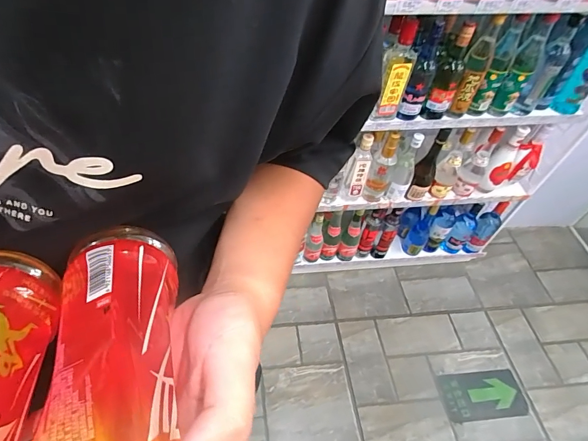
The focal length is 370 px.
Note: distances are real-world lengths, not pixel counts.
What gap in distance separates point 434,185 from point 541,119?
0.343 m

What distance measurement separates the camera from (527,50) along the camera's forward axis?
3.211ft

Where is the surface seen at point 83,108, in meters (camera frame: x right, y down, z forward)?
(-0.093, -0.049, 0.154)

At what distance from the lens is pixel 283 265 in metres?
0.269

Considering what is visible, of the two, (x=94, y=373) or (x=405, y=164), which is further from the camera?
(x=405, y=164)

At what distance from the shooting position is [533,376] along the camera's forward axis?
1.402 meters

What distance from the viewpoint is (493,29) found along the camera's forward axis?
0.910 meters

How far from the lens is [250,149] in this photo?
23.6cm

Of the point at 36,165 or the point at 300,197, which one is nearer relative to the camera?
the point at 36,165

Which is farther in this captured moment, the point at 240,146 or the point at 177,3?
the point at 240,146

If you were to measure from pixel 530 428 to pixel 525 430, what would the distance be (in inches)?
0.87

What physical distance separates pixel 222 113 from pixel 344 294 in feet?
4.443

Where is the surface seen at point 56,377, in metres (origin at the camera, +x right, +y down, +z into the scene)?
(-0.107, 0.070, 0.155)

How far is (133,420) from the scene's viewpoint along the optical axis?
0.147 meters

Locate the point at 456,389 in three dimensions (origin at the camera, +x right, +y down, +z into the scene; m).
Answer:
(0.560, 0.589, 1.330)

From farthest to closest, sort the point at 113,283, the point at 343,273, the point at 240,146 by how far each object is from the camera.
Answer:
the point at 343,273 > the point at 240,146 > the point at 113,283

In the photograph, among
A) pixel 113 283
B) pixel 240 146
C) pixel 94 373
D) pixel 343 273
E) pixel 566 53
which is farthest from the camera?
pixel 343 273

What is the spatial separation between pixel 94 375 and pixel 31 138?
109 mm

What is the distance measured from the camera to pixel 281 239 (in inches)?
11.05

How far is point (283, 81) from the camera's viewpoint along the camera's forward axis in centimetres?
21.8

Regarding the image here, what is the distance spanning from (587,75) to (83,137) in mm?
1291

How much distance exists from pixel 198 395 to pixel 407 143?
1.108m

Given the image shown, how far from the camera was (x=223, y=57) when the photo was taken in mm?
184
